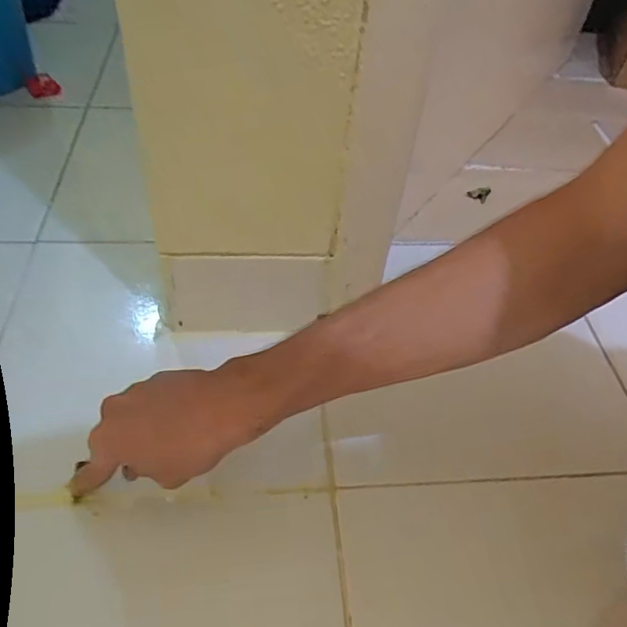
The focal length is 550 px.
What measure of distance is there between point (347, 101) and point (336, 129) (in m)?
0.022

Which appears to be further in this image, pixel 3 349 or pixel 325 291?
pixel 3 349

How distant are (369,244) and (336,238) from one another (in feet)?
0.098

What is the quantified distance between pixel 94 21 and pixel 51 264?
0.639 meters

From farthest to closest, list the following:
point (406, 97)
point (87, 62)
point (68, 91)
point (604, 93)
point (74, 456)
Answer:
point (87, 62), point (604, 93), point (68, 91), point (74, 456), point (406, 97)

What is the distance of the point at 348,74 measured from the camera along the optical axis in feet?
1.166

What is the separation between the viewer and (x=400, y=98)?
383 mm

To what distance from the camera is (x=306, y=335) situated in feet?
1.105

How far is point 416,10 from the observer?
35.2 cm

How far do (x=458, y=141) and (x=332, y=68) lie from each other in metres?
0.489

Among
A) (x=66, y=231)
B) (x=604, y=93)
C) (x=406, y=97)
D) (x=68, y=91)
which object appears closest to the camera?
(x=406, y=97)

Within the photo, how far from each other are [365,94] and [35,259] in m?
0.423

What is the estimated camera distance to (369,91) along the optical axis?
1.208 feet

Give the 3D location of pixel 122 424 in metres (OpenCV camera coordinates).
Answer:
(-0.123, 0.072, 0.353)

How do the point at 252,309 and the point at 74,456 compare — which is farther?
the point at 252,309

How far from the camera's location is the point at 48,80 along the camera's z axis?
2.688 feet

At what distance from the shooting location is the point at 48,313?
63.5 centimetres

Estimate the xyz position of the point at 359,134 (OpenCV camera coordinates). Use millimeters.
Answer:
(32, -127, 389)

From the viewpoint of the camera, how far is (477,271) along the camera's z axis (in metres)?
0.318

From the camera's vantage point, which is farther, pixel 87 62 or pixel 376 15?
pixel 87 62

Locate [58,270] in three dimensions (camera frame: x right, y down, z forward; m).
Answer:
(-0.287, -0.048, 0.617)

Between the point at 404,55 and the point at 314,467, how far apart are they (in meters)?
0.317

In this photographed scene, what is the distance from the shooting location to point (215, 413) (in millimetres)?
336
